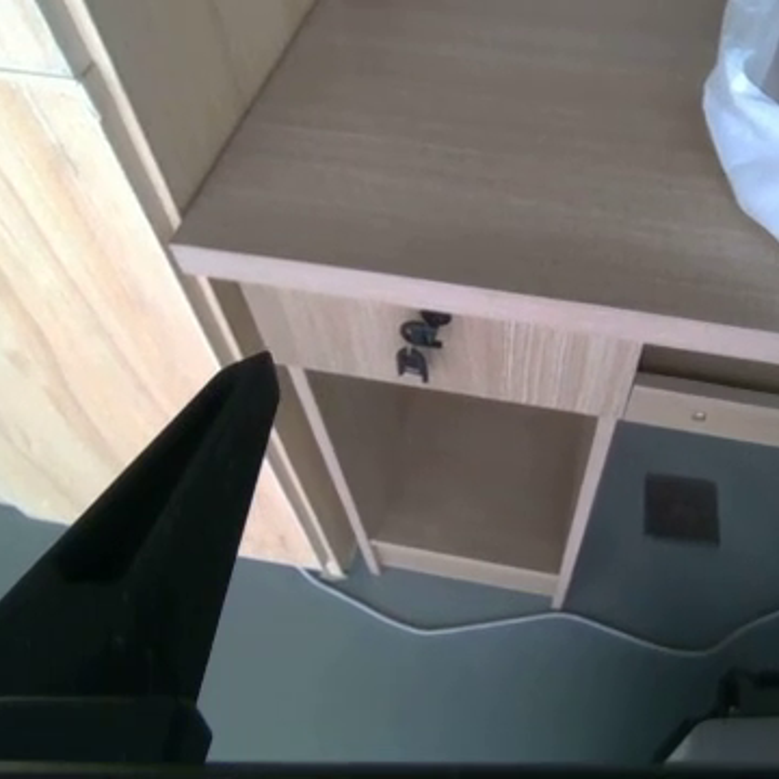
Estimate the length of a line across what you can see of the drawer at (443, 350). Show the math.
True size ≈ 28.9 cm
Edges: (255, 320), (631, 380)
Apparent size = √((631 - 255)² + (380 - 320)²) = 381 px
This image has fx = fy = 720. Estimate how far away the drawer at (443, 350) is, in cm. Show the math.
Depth = focal length · true size / apparent size = 720 · 28.9 / 381 = 54.6 cm
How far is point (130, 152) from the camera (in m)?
0.434
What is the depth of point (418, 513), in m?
1.001
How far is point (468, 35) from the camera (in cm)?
60.8
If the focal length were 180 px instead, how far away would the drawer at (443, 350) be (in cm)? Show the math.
Depth = focal length · true size / apparent size = 180 · 28.9 / 381 = 13.7 cm
